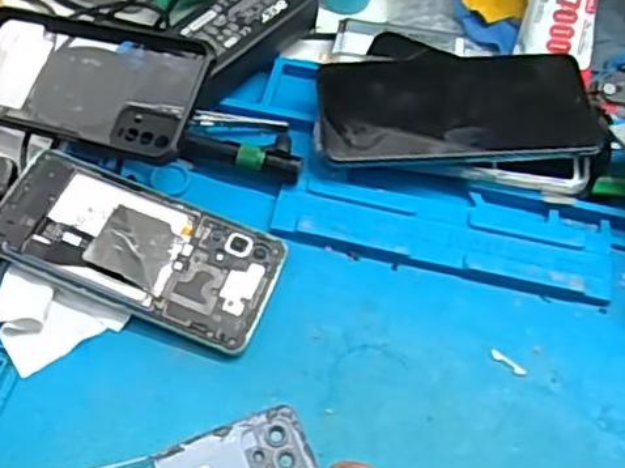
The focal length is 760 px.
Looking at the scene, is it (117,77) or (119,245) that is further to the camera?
(117,77)

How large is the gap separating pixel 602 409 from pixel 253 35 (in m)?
0.29

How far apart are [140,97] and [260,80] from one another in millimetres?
88

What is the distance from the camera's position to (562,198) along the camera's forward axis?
46.1 centimetres

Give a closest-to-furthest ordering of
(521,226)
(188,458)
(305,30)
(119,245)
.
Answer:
1. (188,458)
2. (119,245)
3. (521,226)
4. (305,30)

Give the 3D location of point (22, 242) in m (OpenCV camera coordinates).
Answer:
(-0.157, 0.005, 0.404)

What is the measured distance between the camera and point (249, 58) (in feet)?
1.59

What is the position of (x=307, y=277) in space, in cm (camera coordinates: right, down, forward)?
(-0.3, 2.4, 42.3)

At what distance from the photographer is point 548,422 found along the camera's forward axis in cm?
39.2

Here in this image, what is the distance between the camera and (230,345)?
1.291ft

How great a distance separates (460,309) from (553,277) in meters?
0.06

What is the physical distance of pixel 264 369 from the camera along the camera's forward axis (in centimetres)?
39.2

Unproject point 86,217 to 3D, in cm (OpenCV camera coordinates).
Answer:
(-12.6, -0.9, 41.7)

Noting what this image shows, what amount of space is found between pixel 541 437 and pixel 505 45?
26.1 cm

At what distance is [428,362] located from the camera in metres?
0.41

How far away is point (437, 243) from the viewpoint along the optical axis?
436 millimetres

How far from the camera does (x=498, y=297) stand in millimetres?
428

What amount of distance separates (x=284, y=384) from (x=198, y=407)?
0.04 meters

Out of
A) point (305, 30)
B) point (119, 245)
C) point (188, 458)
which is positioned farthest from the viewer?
point (305, 30)

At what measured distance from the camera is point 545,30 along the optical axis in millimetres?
496

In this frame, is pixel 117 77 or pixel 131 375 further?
pixel 117 77

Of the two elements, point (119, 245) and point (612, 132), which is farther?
point (612, 132)

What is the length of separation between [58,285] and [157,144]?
0.10 meters
